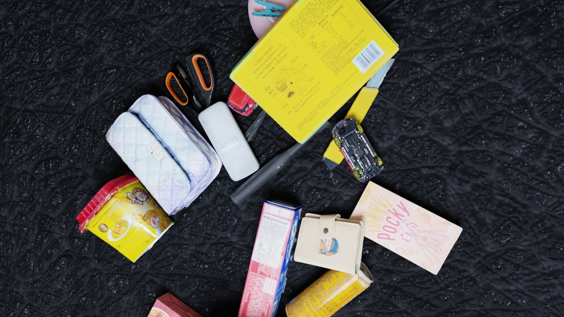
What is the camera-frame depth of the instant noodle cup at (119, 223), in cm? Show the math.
Edge pixels: (133, 175), (80, 231)
Physical size parallel to the image plane ≈ 13.8 cm
Size in the image = sqrt((133 - 80)^2 + (231 - 175)^2) = 77 px
Focal length ≈ 400 px
Distance from the camera = focal length * physical size / size in the image = 400 * 13.8 / 77 = 71.7 cm
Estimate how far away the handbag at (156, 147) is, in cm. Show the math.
Edge pixels: (128, 109), (201, 193)
Physical size parallel to the image plane ≈ 19.6 cm
Size in the image = sqrt((201 - 128)^2 + (193 - 109)^2) = 111 px
Distance from the camera = focal length * physical size / size in the image = 400 * 19.6 / 111 = 70.6 cm
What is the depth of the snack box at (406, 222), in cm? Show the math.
Edge pixels: (357, 202), (449, 252)
Physical size parallel to the image plane ≈ 16.7 cm
Size in the image = sqrt((449 - 357)^2 + (252 - 202)^2) = 105 px
Distance from the camera = focal length * physical size / size in the image = 400 * 16.7 / 105 = 63.6 cm
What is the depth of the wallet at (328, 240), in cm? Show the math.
Edge pixels: (298, 234), (362, 248)
Physical size parallel to the image plane ≈ 10.6 cm
Size in the image = sqrt((362 - 298)^2 + (248 - 234)^2) = 66 px
Distance from the camera = focal length * physical size / size in the image = 400 * 10.6 / 66 = 64.2 cm
